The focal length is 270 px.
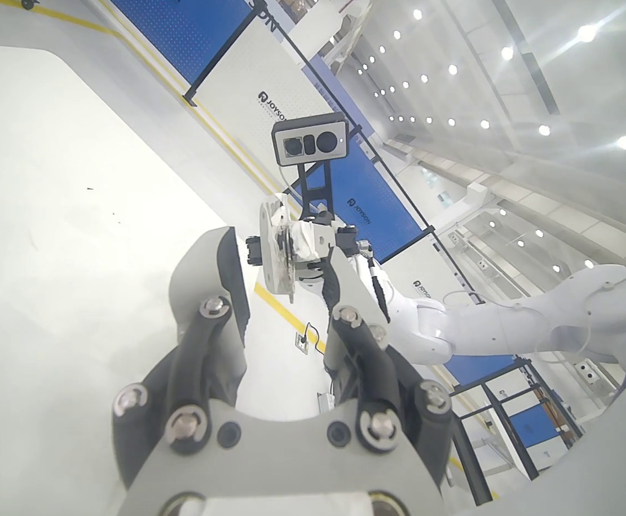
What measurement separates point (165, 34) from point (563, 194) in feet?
21.477

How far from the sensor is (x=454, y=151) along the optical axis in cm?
622.9

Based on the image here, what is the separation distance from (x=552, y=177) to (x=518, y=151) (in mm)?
767

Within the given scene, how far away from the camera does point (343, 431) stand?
0.207 ft

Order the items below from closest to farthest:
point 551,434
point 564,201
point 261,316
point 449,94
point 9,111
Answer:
point 9,111 → point 261,316 → point 551,434 → point 564,201 → point 449,94

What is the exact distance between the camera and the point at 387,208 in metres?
3.143

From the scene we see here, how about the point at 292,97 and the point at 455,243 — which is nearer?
the point at 292,97

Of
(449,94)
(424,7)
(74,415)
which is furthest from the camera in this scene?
(449,94)

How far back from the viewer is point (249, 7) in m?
2.247

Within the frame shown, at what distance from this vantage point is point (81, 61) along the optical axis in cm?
154.2

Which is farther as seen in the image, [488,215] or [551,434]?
[488,215]

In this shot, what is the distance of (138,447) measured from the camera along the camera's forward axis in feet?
0.189

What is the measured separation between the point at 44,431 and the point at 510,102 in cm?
622.6

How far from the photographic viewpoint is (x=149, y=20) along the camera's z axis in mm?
2248

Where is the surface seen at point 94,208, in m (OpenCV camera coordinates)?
(-0.305, -0.070, 0.335)

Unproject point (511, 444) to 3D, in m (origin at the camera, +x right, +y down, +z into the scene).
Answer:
(1.414, 1.326, 1.861)

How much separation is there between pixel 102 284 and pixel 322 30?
17.877 ft

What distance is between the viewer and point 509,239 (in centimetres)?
550.0

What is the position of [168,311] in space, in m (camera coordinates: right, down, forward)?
(-0.202, 0.075, 0.352)

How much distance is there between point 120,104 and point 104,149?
182.9 cm

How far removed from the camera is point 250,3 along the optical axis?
2.240m

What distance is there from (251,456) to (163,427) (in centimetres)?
2.5

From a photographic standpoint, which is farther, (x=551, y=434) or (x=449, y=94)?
(x=449, y=94)
